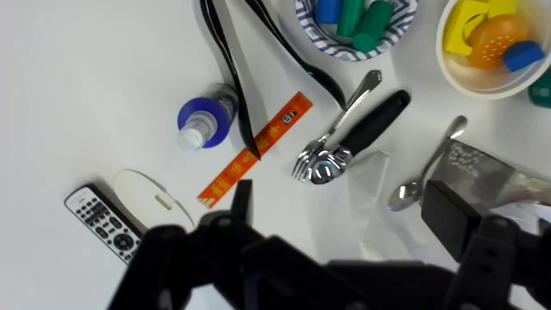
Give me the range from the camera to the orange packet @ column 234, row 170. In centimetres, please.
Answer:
Maybe 48.0 centimetres.
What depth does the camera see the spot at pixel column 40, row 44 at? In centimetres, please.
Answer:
The spot at pixel column 40, row 44 sits about 41.3 centimetres away.
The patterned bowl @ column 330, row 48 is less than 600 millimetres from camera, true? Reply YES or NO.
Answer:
YES
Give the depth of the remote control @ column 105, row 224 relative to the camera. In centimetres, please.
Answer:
The remote control @ column 105, row 224 sits about 46.6 centimetres away.
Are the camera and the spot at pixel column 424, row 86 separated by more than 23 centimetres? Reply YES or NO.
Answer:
YES
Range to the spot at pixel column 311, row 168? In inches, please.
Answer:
Its depth is about 18.3 inches.
